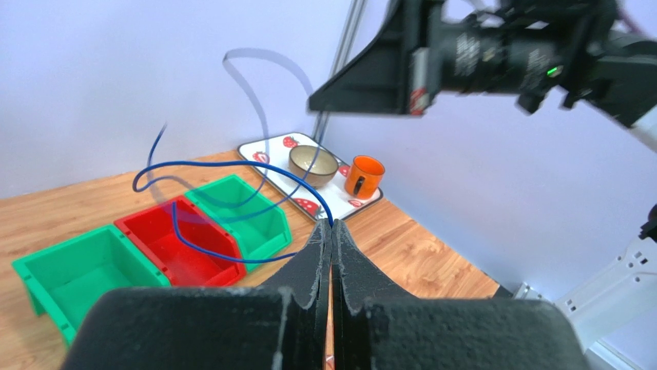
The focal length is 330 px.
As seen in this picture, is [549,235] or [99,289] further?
[549,235]

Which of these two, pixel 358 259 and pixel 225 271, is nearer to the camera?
pixel 358 259

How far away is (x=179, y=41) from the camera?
0.627 meters

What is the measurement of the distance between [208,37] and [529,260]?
34.30 inches

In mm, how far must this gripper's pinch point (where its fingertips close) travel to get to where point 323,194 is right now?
703

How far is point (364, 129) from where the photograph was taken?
39.39 inches

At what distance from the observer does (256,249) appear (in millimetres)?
598

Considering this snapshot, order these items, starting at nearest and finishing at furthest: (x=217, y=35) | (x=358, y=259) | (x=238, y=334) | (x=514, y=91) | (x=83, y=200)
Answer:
(x=238, y=334) → (x=358, y=259) → (x=514, y=91) → (x=83, y=200) → (x=217, y=35)

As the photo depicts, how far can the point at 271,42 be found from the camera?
781 mm

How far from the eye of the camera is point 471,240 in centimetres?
87.1

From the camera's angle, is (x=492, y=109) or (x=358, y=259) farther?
(x=492, y=109)

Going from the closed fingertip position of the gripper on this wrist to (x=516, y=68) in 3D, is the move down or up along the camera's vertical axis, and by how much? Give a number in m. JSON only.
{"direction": "up", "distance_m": 0.115}

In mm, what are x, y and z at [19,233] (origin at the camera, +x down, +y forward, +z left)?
(73, 528, 503)

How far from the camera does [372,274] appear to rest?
8.7 centimetres

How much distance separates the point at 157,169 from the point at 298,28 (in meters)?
0.472

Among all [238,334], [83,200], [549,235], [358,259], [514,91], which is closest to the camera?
[238,334]

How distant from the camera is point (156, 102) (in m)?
0.665

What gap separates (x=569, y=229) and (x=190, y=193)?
794mm

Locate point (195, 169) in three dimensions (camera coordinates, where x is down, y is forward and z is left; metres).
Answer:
(-0.043, 0.785, 0.326)

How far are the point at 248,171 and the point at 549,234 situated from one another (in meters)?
0.727

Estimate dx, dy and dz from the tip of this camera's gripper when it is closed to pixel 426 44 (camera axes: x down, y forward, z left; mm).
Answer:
(-128, 104, -72)

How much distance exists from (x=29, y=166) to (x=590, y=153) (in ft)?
3.451

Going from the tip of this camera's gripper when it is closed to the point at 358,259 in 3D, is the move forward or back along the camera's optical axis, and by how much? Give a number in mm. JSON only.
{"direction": "back", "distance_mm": 51}

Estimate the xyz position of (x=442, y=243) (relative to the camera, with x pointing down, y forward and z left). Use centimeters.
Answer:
(14.0, 84.2, -27.6)

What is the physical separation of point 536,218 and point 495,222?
3.57 inches

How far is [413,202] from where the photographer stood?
3.125ft

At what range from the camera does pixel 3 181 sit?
556mm
